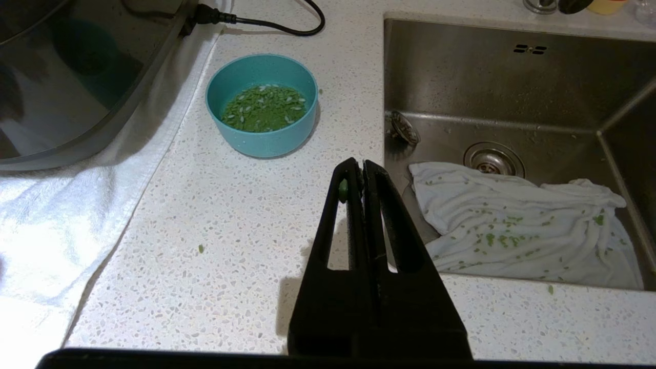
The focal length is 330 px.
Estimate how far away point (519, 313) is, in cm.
27.2
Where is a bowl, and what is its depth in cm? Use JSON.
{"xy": [258, 69], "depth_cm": 34.5}
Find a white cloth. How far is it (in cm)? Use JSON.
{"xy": [525, 231], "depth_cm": 48.2}
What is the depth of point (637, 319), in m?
0.27
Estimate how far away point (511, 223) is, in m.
0.49
